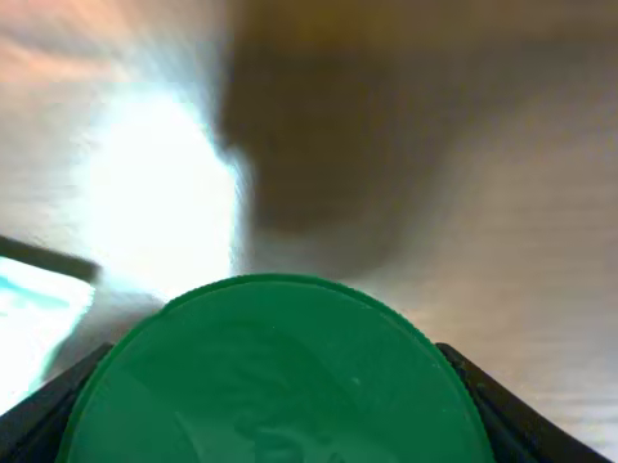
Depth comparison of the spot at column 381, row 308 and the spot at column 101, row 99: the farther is the spot at column 101, row 99.
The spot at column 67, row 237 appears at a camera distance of 141mm.
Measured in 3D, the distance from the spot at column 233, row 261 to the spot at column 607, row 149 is 121mm.
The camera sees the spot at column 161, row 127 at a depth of 121mm.
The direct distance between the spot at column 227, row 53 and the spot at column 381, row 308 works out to 80mm.
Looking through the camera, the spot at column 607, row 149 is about 130mm away.
